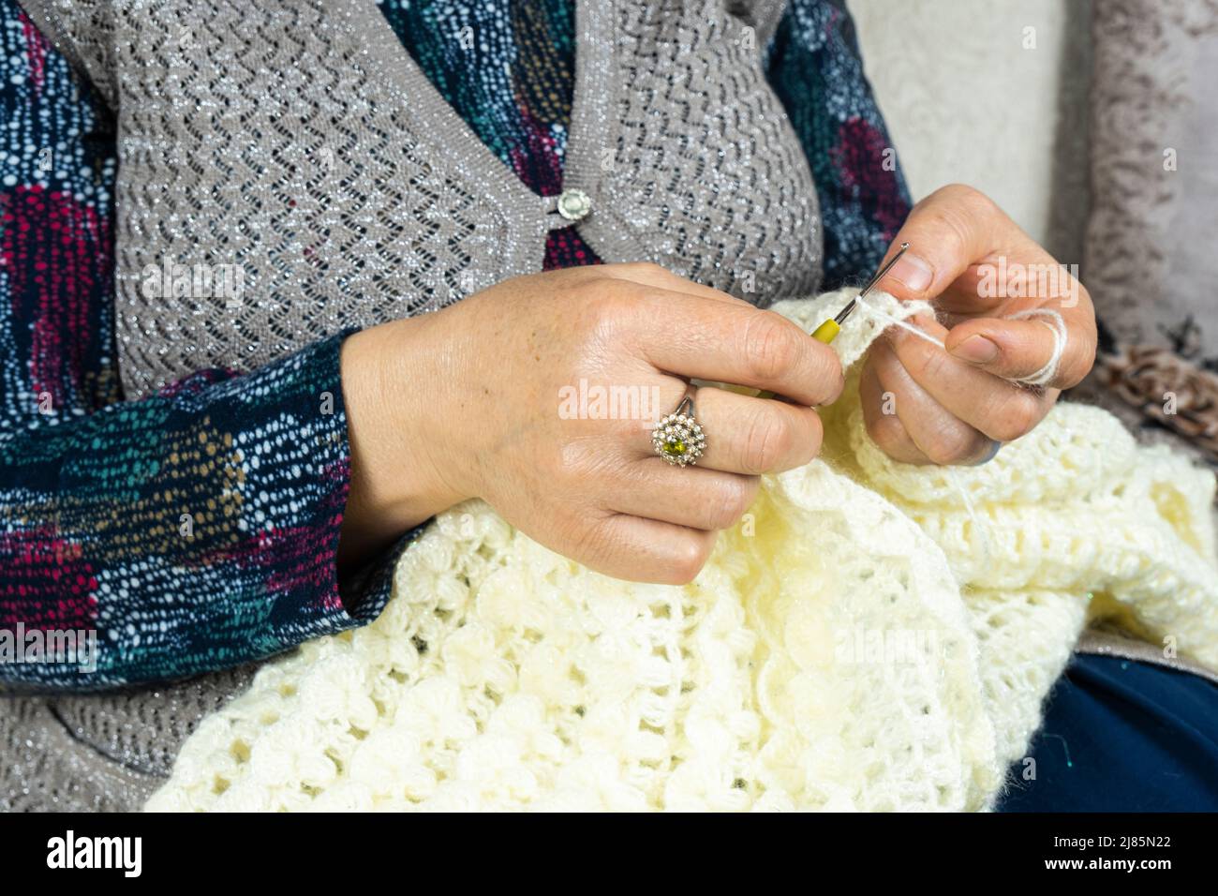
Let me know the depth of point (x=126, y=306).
That's 0.632 m.
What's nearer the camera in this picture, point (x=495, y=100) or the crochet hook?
I'd say the crochet hook.
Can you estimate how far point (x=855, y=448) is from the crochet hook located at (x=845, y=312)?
~0.075 m
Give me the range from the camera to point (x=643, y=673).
About 0.564 m from the camera.
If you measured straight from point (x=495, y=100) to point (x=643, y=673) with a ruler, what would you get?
About 0.252 m apart.
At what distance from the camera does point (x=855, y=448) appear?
I'd say 0.629 m.
